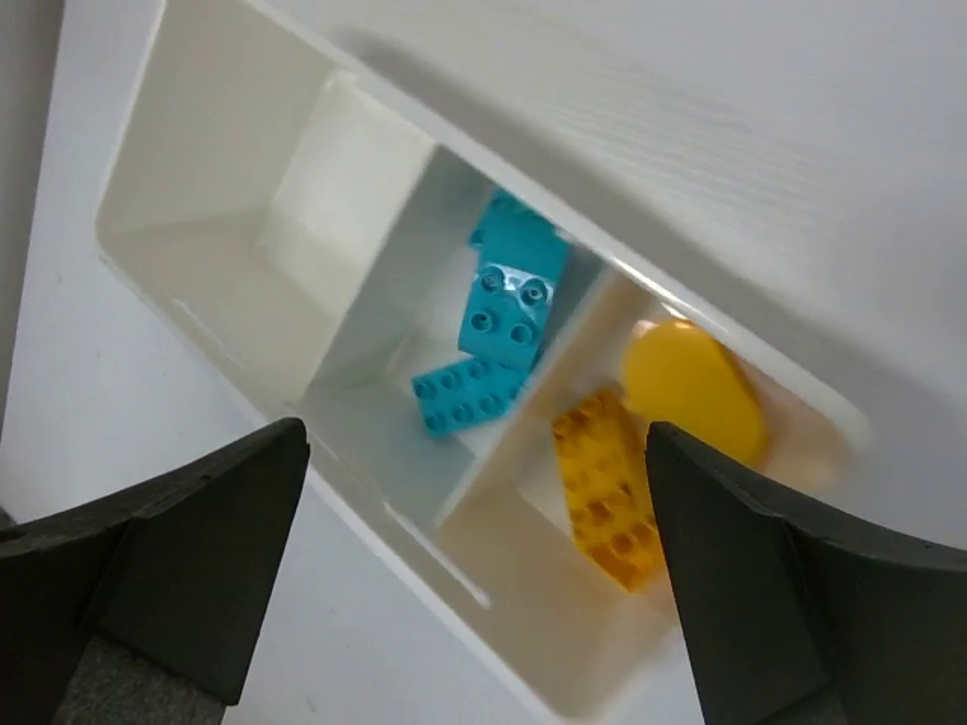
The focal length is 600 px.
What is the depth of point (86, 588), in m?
0.071
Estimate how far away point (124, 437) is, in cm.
44.0
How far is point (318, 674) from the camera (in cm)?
37.2
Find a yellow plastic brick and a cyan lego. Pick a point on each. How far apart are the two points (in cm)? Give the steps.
Yellow plastic brick: at (599, 446), depth: about 24.2 cm
Cyan lego: at (464, 393), depth: about 27.3 cm
Gap in the image plane: about 6.0 cm
Depth gap = 27.3 - 24.2 = 3.1 cm
Straight-line distance = sqrt(gap in the image plane^2 + depth gap^2) = sqrt(6.0^2 + 3.1^2) = 6.8 cm
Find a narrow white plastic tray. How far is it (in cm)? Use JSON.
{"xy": [290, 219], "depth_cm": 34.3}
